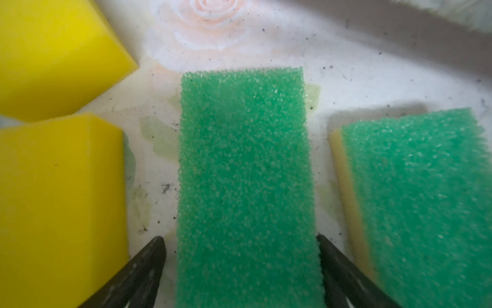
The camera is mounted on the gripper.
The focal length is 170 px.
<question>If objects are stored in an array ordered by image column, with index 0 at the left, which gets the last index: the yellow sponge @ (61, 199) or the light green sponge @ (245, 173)?</question>
<answer>the light green sponge</answer>
<question>Moving the yellow sponge @ (61, 199) only sideways to close the gap with the light green sponge @ (245, 173), does it go right or left?</question>
<answer>right</answer>
